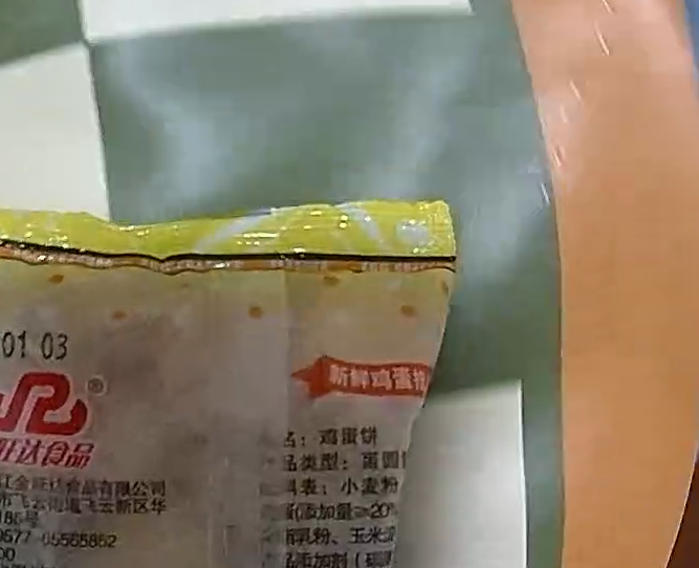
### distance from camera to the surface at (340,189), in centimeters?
10.2 cm

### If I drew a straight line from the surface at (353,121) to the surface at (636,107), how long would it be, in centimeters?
5.3 cm

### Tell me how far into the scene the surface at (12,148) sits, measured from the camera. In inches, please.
3.9 in

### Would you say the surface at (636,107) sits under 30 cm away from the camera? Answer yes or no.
Yes

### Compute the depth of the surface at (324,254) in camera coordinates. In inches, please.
3.3 in

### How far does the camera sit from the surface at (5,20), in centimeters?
9.7 cm

